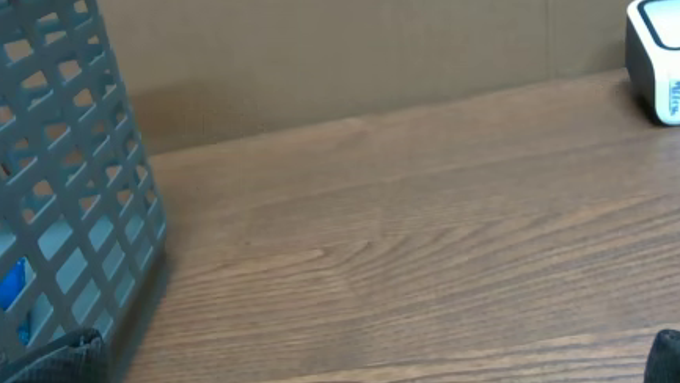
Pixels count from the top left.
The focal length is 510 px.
Tell me if the spot at pixel (80, 124) is beyond 48 cm from the camera.
A) Yes
B) No
B
More than 21 cm between the camera and the spot at pixel (416, 192)?
A) No
B) Yes
B
The spot at pixel (228, 164) farther than the spot at pixel (611, 231) by?
A) 16.7 cm
B) 7.6 cm
C) 11.3 cm
D) 24.8 cm
D
How far away does the spot at pixel (677, 236) sit from the point where this was shot?
A) 48.4 cm
B) 33.1 cm
C) 70.8 cm
B
Say which is more distant from the camera: the spot at pixel (559, 346) or the spot at pixel (531, 220).
A) the spot at pixel (531, 220)
B) the spot at pixel (559, 346)
A
So how far is the spot at pixel (228, 164) from the spot at pixel (559, 346)?
A) 9.3 cm
B) 42.2 cm
C) 19.8 cm
B
